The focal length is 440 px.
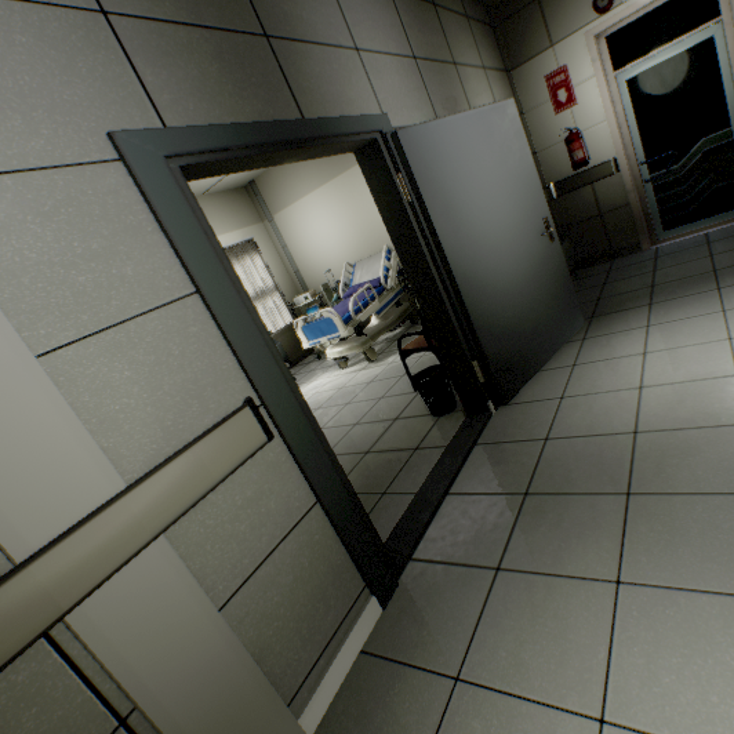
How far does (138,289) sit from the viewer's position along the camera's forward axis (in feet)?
4.99

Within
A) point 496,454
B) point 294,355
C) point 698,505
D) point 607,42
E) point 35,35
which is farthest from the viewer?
point 294,355

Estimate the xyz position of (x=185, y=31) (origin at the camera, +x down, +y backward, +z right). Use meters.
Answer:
(-1.36, -1.83, -0.73)

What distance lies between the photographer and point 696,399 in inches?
93.1

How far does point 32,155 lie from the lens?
136 cm

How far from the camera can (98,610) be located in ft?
4.14

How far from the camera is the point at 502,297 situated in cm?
328

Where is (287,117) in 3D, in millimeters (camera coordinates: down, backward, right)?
(-1224, -2189, -380)

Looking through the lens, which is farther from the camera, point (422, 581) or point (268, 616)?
point (422, 581)

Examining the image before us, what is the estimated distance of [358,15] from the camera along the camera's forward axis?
283cm

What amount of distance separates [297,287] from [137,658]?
788 cm

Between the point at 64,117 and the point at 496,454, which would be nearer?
the point at 64,117

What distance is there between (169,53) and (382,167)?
1371 millimetres

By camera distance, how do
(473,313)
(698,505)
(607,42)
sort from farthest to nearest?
(607,42) > (473,313) > (698,505)

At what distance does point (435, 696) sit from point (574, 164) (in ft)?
18.2

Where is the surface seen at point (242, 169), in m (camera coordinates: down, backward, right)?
(-0.93, -2.11, -0.58)

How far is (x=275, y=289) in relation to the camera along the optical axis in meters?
8.31

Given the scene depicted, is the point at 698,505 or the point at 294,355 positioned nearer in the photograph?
the point at 698,505

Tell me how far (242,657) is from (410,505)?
4.36ft

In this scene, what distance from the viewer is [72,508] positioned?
49.5 inches

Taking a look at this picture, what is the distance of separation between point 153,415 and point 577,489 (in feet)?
6.38

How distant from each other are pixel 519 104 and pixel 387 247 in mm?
2815

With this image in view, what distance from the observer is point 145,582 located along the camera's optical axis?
4.45ft
